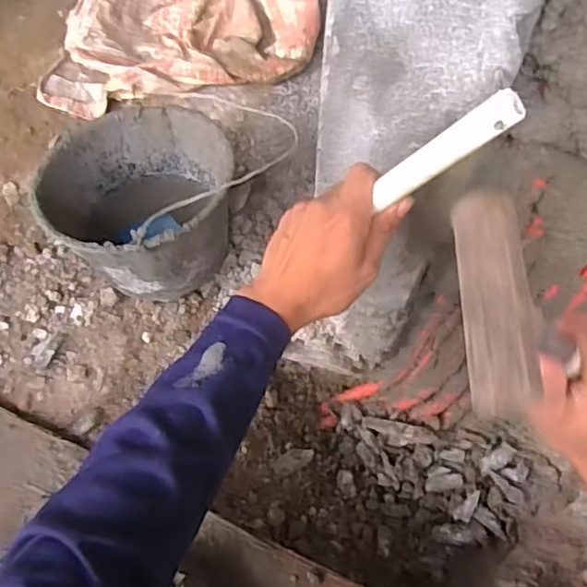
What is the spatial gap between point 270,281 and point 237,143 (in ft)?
1.972

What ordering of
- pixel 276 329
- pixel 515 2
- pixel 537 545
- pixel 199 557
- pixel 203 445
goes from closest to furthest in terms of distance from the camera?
1. pixel 515 2
2. pixel 203 445
3. pixel 276 329
4. pixel 199 557
5. pixel 537 545

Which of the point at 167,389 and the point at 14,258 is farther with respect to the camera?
the point at 14,258

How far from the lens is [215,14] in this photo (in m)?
1.069

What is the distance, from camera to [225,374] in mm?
394

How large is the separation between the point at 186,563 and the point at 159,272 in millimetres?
349

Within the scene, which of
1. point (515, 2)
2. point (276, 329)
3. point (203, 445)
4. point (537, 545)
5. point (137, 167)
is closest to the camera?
point (515, 2)

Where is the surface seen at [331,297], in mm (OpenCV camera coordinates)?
(28, 3, 427)

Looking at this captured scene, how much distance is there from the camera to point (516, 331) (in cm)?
26.6

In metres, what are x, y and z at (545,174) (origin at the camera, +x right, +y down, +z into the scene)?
(0.208, -0.098, 0.485)

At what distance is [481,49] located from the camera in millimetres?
367

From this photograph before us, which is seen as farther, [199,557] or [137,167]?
[137,167]

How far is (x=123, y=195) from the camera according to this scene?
90.3cm

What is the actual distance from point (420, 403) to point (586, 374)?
57.0cm

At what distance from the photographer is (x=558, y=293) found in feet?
2.031

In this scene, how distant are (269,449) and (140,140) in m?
0.480

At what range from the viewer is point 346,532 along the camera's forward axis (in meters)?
0.819

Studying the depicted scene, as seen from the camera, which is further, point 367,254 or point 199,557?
point 199,557

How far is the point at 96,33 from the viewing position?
3.275ft

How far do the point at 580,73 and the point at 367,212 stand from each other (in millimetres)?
165

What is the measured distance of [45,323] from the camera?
838mm

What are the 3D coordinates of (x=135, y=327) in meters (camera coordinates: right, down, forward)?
(-0.228, 0.049, 0.847)

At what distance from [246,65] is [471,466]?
752 millimetres
